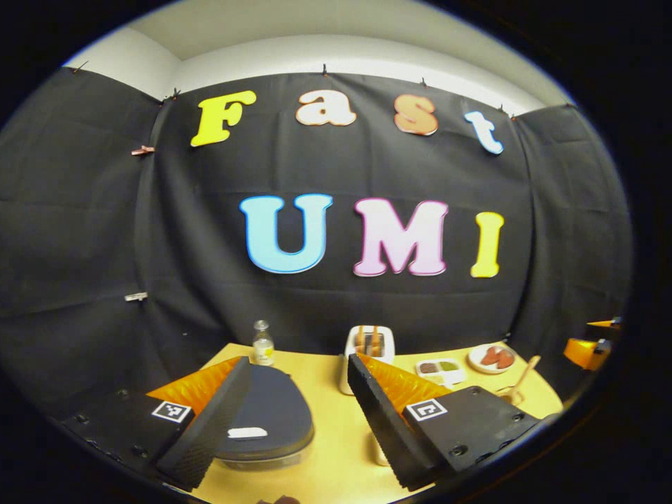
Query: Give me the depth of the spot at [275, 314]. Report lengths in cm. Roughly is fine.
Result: About 77cm
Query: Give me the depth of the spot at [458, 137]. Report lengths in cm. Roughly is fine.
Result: About 72cm
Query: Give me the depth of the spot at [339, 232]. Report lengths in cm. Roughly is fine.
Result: About 77cm
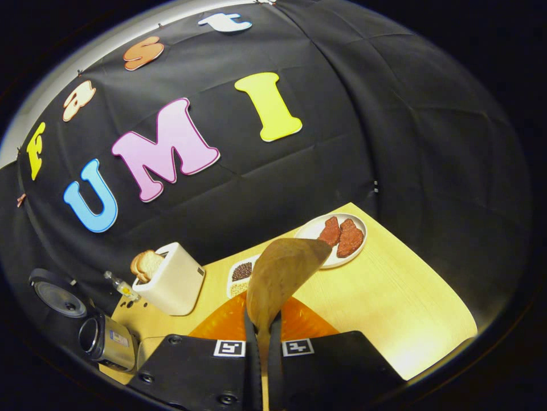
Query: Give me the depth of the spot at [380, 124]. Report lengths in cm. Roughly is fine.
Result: About 57cm
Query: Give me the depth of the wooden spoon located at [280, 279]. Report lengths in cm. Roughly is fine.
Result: About 9cm
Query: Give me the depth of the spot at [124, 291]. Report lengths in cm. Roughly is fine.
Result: About 48cm
